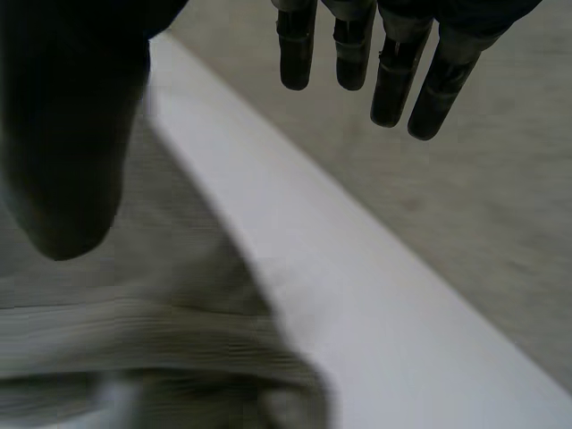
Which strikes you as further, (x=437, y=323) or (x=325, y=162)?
(x=325, y=162)

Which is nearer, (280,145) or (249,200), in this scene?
(249,200)

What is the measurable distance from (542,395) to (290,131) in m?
0.640

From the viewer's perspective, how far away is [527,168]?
1.849 feet

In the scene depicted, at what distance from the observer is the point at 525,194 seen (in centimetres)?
57.2

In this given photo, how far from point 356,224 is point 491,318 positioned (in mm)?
295

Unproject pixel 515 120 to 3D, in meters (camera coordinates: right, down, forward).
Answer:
(0.374, -0.147, 0.562)

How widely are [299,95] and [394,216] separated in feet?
1.053

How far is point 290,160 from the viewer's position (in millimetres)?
700

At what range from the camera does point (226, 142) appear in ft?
2.005

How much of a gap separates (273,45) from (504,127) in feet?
1.577

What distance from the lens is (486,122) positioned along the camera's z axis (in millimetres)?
583

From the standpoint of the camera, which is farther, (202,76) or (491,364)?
(202,76)

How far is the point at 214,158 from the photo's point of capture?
1.790ft

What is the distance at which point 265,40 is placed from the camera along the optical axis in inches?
30.25

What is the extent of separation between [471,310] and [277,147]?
47.2cm

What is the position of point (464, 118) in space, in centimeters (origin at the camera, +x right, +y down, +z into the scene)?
(31.1, -16.0, 59.9)

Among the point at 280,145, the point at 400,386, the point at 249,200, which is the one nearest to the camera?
the point at 400,386

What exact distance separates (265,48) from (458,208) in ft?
1.703

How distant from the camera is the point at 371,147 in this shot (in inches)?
27.17

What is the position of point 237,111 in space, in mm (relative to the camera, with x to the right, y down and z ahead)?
(-97, -214, 750)

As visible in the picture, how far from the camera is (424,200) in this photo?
65.5 centimetres

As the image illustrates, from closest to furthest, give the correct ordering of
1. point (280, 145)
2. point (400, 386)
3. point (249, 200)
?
1. point (400, 386)
2. point (249, 200)
3. point (280, 145)
